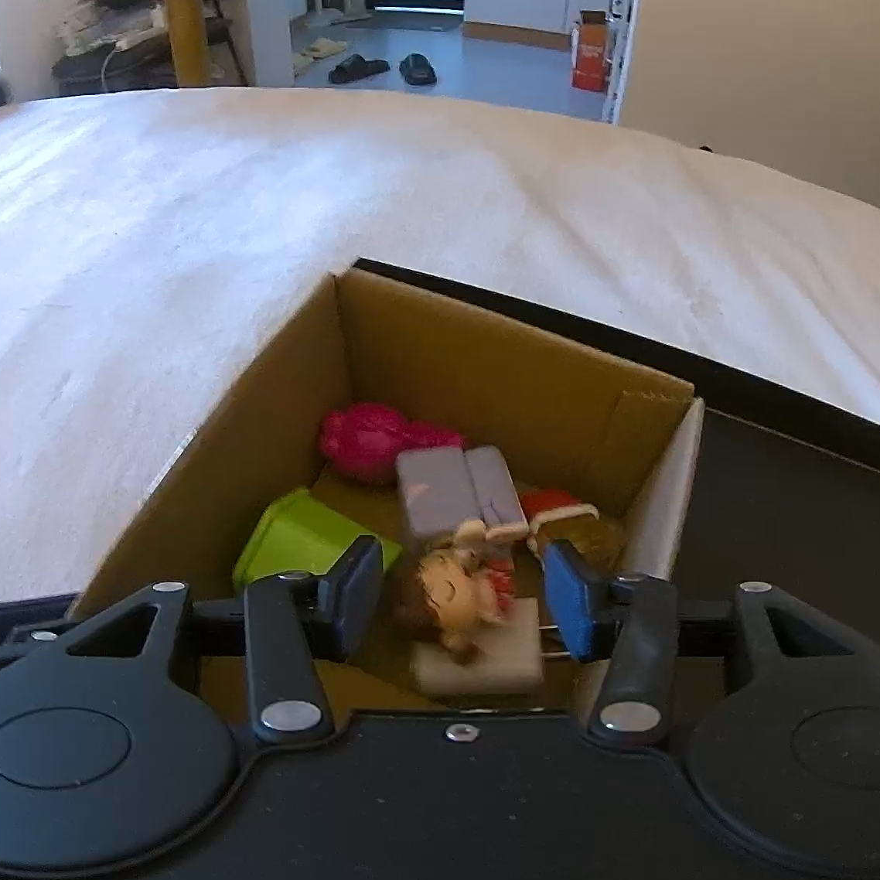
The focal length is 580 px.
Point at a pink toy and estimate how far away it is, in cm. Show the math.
Pixel: (362, 440)
Edges: (374, 485), (401, 414)
Span in the image = √((401 - 374)² + (485 - 414)²) = 76 px
True span ≈ 3.1 cm
Depth = focal length · true span / span in the image = 580 · 3.1 / 76 = 23.7 cm
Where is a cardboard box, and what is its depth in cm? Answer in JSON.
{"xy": [590, 35], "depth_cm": 164.5}
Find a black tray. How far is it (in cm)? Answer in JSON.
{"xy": [809, 499], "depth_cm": 26.3}
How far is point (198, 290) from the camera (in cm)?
35.3
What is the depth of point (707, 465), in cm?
27.5
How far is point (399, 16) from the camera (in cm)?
246.3
